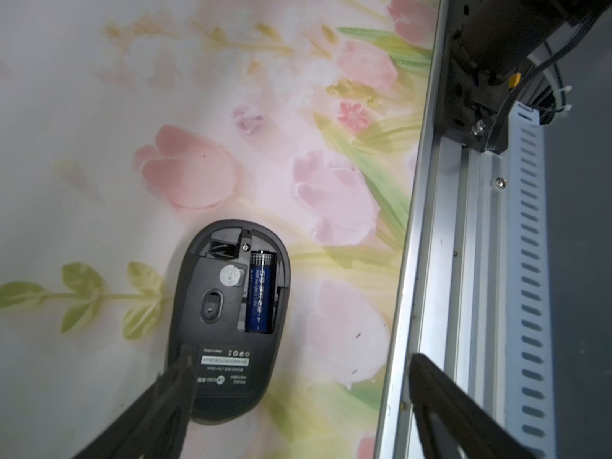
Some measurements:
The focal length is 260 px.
Q: The black oval mouse: how wide (mm)?
A: 57 millimeters
Q: Calculate the distance from the black oval mouse at (226,318) to the blue battery at (259,293). Report lengths in mm.
A: 20 millimeters
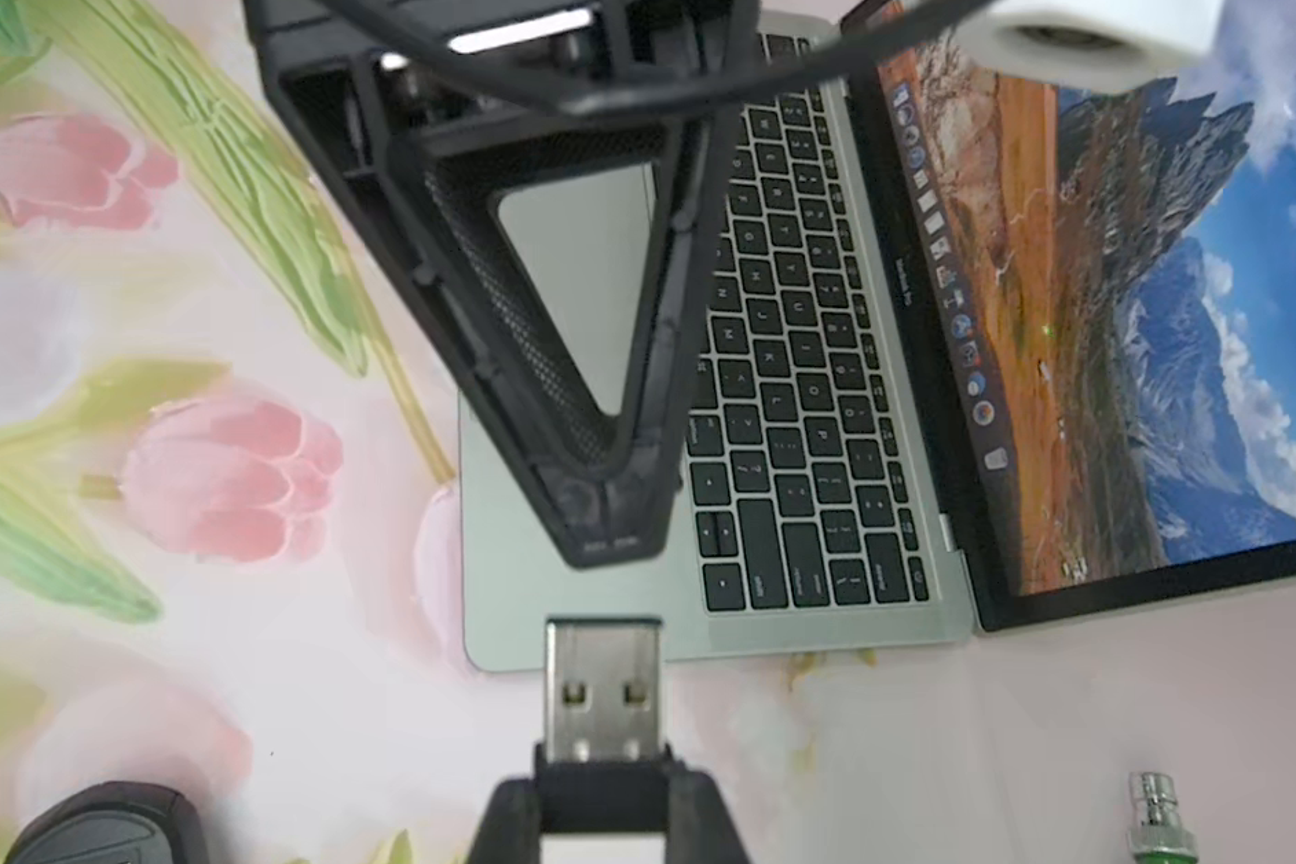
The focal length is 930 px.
Q: The receiver: how wide (mm)?
A: 12 millimeters
Q: Calculate the distance from the laptop at (1285,322) to the receiver at (607,691). Report lengths in mm.
A: 324 millimeters
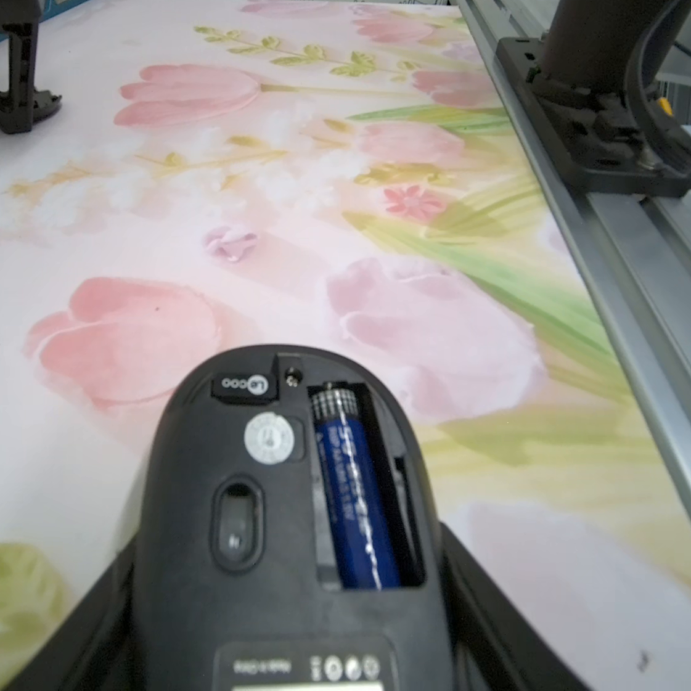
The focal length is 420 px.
Q: The battery: how wide (mm)?
A: 10 millimeters
Q: Calculate the distance from the mouse at (221,465) to the battery at (352,495). Report lengths in mm.
A: 24 millimeters
